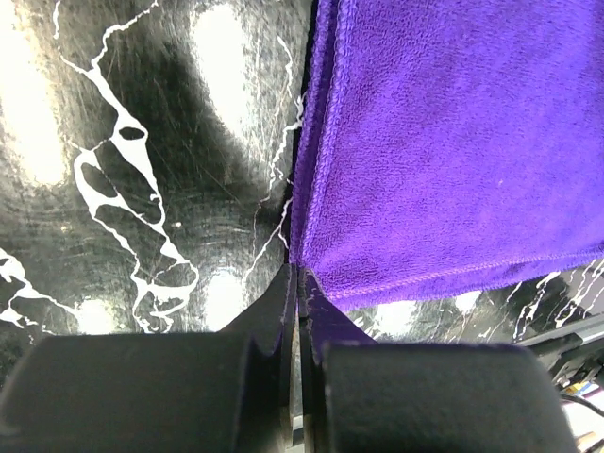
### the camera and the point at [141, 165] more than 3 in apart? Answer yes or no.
Yes.

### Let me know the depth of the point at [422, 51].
~13.2 cm.

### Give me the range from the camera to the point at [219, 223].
~14.6 cm.

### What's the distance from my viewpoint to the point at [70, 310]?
~14.2 cm.

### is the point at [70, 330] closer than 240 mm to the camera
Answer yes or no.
Yes.

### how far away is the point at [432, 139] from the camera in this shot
~15.3 cm.

